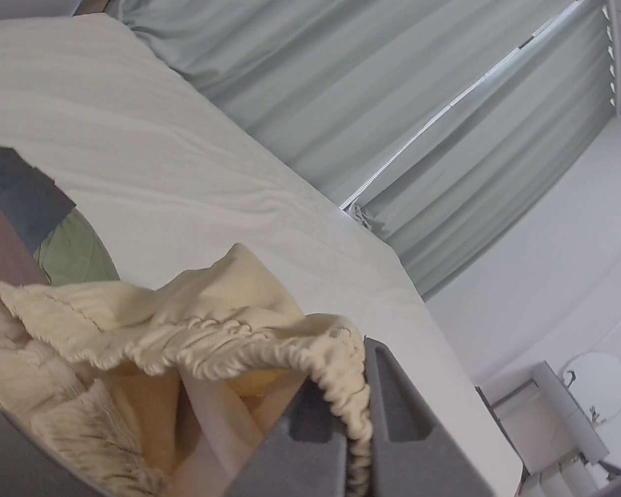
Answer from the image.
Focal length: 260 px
- larger camera distance point (336, 82) or point (554, 179): Point (554, 179)
- camera proximity point (527, 214) vs point (392, 97): Point (392, 97)
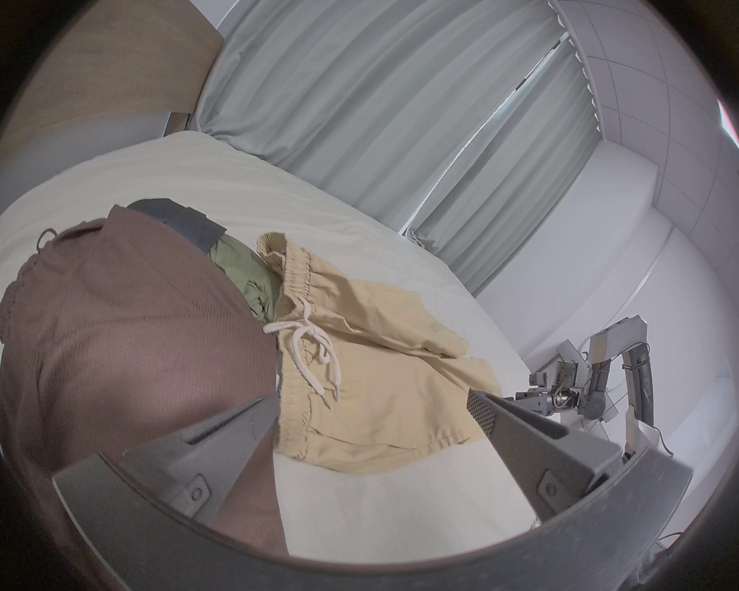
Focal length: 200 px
- larger camera distance point (443, 250) or point (393, 152): Point (443, 250)
- camera proximity point (479, 315) vs point (215, 404): Point (215, 404)
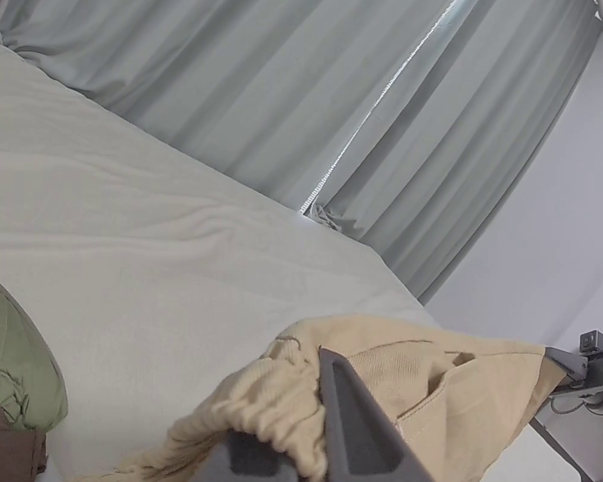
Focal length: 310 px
- larger camera distance point (325, 213) or point (143, 363): Point (325, 213)
- camera proximity point (245, 75) vs point (411, 304): Point (245, 75)
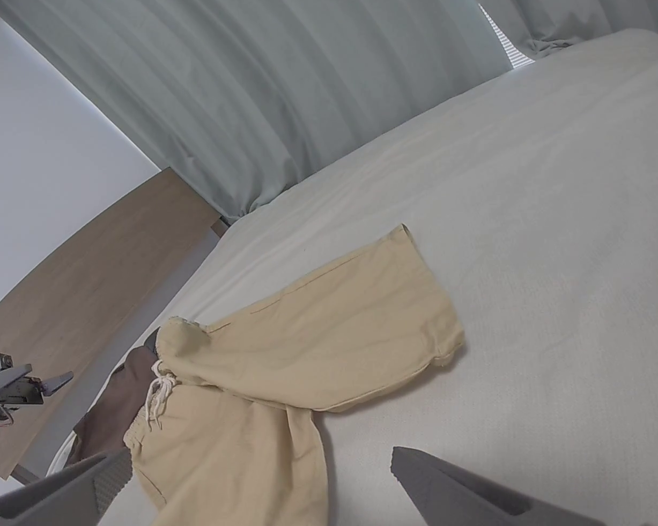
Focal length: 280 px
- larger camera distance point (172, 133) or point (411, 418): Point (172, 133)
- camera proximity point (182, 339) vs point (407, 124): Point (182, 339)
